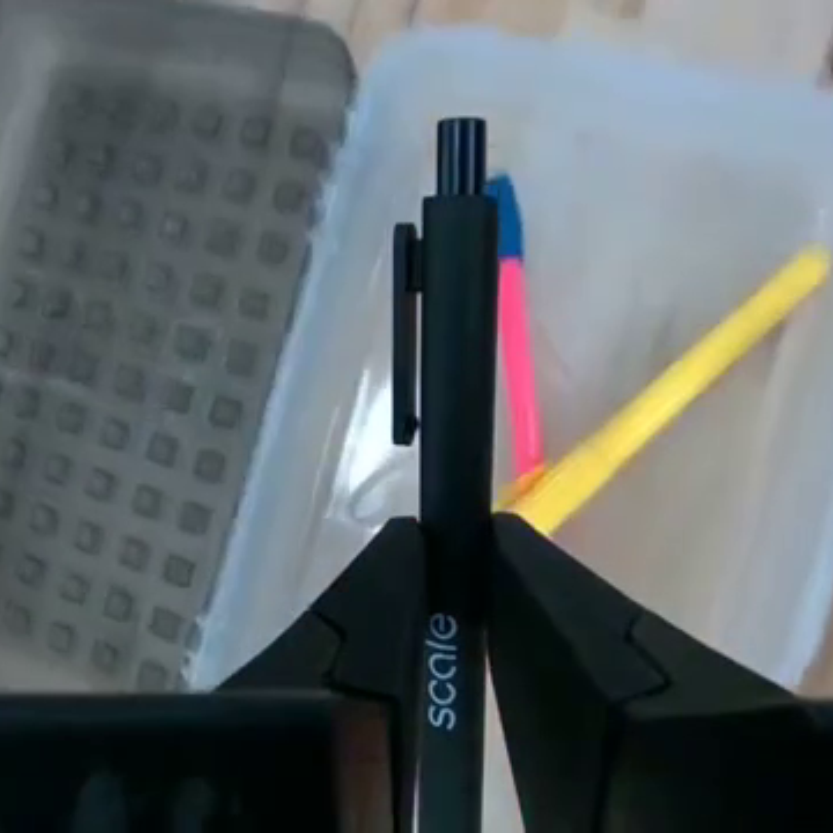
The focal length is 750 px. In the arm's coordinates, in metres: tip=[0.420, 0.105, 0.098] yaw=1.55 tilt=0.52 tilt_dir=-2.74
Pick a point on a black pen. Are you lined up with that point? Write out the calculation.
Black pen: pixel (452, 348)
Where the gripper would land: (461, 554)
Gap right in the picture ≈ 0.001 m
Gap up in the picture ≈ 0.027 m
Picture right, in the arm's axes = (cos(yaw), sin(yaw)) = (cos(1.55), sin(1.55)) = (0.021, 1.000)
Picture up, in the arm's axes = (-sin(yaw), cos(yaw)) = (-1.000, 0.021)
Move = gap right × picture right + gap up × picture up = 0.001 × (0.021, 1.000) + 0.027 × (-1.000, 0.021) = (-0.027, 0.002) m
Goal = tip + move = (0.420, 0.105) + (-0.027, 0.002) = (0.393, 0.107) m
Length of the move = √((-0.027)² + 0.002²) = 0.027 m
Lined up (within 0.02 m)? 0.027 ≥ 0.02, so no
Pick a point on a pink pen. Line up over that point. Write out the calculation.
Pink pen: pixel (519, 348)
Where the gripper would land: (461, 554)
Gap right in the picture ≈ 0.003 m
Gap up in the picture ≈ 0.050 m
Picture right, in the arm's axes = (cos(yaw), sin(yaw)) = (cos(1.55), sin(1.55)) = (0.021, 1.000)
Picture up, in the arm's axes = (-sin(yaw), cos(yaw)) = (-1.000, 0.021)
Move = gap right × picture right + gap up × picture up = 0.003 × (0.021, 1.000) + 0.050 × (-1.000, 0.021) = (-0.050, 0.004) m
Goal = tip + move = (0.420, 0.105) + (-0.050, 0.004) = (0.370, 0.109) m
Length of the move = √((-0.050)² + 0.004²) = 0.050 m
Lined up before moving (within 0.02 m)? 0.050 ≥ 0.02, so no
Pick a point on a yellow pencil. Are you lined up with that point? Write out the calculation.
Yellow pencil: pixel (690, 380)
Where the gripper would land: (461, 554)
Gap right in the picture ≈ 0.046 m
Gap up in the picture ≈ 0.040 m
Picture right, in the arm's axes = (cos(yaw), sin(yaw)) = (cos(1.55), sin(1.55)) = (0.021, 1.000)
Picture up, in the arm's axes = (-sin(yaw), cos(yaw)) = (-1.000, 0.021)
Move = gap right × picture right + gap up × picture up = 0.046 × (0.021, 1.000) + 0.040 × (-1.000, 0.021) = (-0.039, 0.047) m
Goal = tip + move = (0.420, 0.105) + (-0.039, 0.047) = (0.381, 0.152) m
Length of the move = √((-0.039)² + 0.047²) = 0.061 m
Lined up (within 0.02 m)? 0.061 ≥ 0.02, so no
